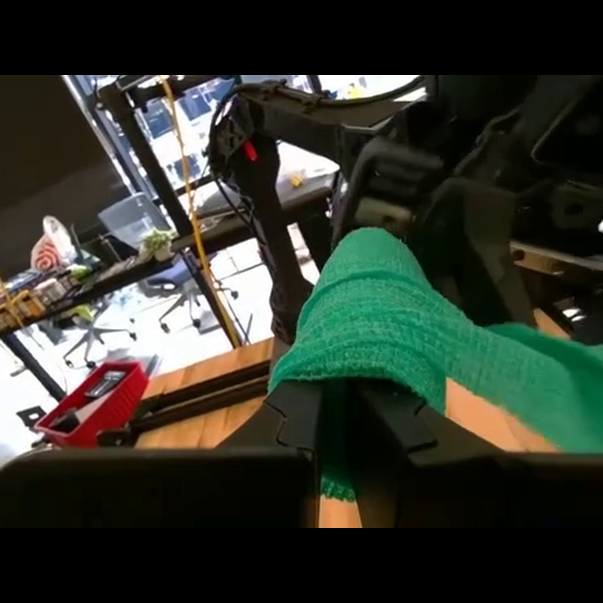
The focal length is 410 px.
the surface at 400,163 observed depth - 19.0 cm
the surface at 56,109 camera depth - 286.9 cm
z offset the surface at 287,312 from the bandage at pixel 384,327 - 52.4 cm
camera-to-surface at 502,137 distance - 20.7 cm
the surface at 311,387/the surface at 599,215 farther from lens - the surface at 599,215
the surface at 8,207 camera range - 304.5 cm
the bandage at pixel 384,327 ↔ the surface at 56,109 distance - 359.1 cm
